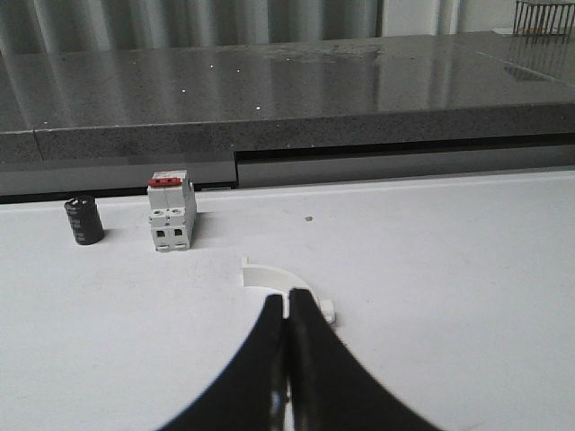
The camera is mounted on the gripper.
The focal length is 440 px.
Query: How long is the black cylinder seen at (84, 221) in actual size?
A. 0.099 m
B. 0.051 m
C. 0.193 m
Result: B. 0.051 m
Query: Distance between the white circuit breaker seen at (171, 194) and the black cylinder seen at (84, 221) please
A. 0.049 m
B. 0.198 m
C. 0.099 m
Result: C. 0.099 m
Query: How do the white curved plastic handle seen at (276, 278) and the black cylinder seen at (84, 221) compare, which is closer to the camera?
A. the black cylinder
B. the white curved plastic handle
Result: B. the white curved plastic handle
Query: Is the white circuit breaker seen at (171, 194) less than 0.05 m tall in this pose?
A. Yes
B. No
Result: B. No
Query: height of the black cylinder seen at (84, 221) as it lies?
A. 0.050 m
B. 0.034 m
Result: A. 0.050 m
